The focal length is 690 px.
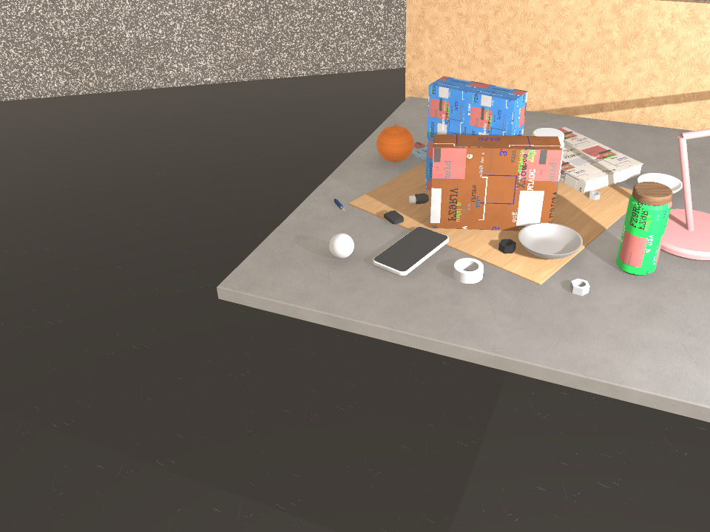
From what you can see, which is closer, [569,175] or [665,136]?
[569,175]

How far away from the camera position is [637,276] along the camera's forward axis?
44.62 inches

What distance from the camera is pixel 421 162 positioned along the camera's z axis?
1513 mm

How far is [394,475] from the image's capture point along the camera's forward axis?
5.974ft

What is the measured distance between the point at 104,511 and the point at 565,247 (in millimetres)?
1312

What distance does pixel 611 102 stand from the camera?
1.656 metres

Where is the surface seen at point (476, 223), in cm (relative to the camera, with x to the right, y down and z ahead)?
(22.0, -7.7, 125.8)

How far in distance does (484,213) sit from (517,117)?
180mm

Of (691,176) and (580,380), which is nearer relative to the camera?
(580,380)

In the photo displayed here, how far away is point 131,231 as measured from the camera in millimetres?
2915

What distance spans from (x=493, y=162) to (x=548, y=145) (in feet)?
0.314

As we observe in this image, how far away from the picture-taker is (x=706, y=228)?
121.8 centimetres

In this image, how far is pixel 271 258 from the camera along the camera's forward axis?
120.9 cm

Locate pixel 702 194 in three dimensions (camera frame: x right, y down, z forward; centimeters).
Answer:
(68.0, -14.0, 135.8)

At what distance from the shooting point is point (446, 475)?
71.50 inches

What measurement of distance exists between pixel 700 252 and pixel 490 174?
37.0cm

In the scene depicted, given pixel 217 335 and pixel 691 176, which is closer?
pixel 691 176
